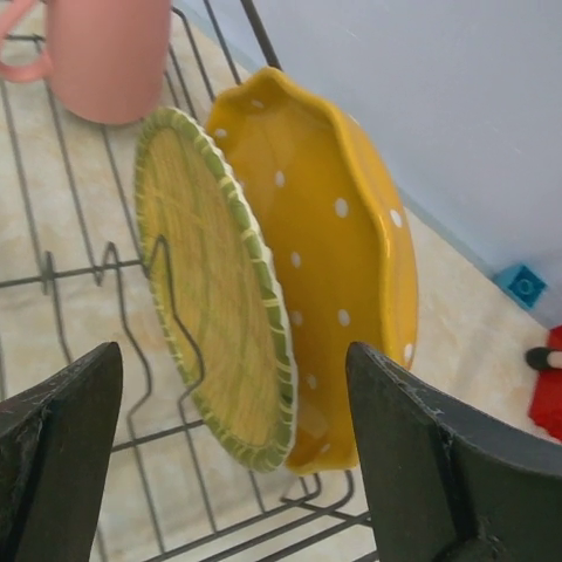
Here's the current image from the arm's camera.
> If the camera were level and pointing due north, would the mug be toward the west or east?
west
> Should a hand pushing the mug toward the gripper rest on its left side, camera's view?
yes
